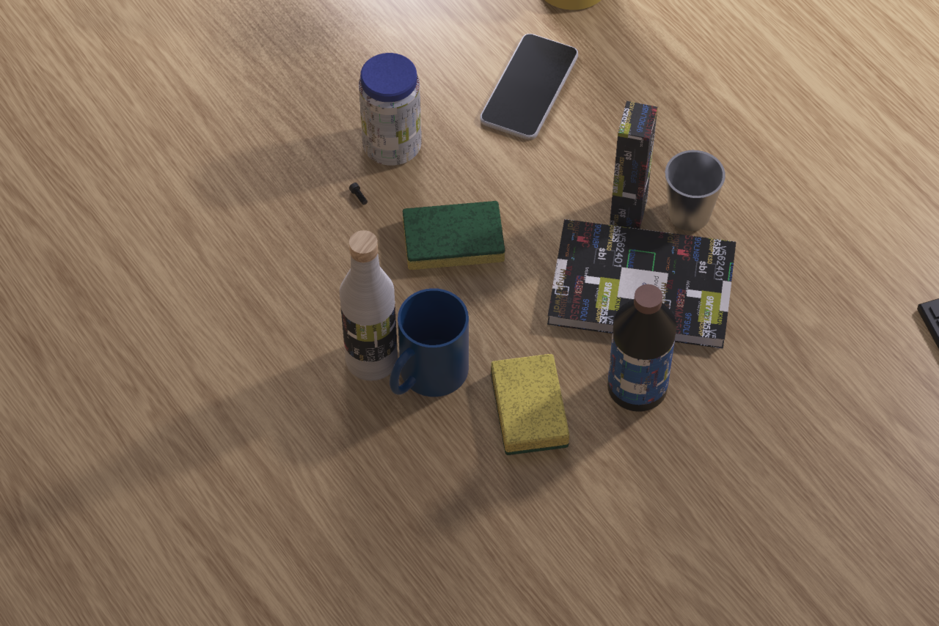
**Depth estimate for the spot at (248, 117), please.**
Somewhere near 2.67 metres.

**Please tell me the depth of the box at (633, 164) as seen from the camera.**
Roughly 2.47 metres.

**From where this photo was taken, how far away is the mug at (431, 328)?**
Looks like 2.47 metres.

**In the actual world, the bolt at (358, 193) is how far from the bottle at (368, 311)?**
approx 0.29 metres

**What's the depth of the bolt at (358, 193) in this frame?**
2.60 metres, roughly.

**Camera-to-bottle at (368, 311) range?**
The camera is 2.35 metres from the bottle at (368, 311).

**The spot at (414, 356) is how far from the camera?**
The spot at (414, 356) sits about 2.39 metres away.

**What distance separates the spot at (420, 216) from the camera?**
Roughly 2.56 metres from the viewpoint.

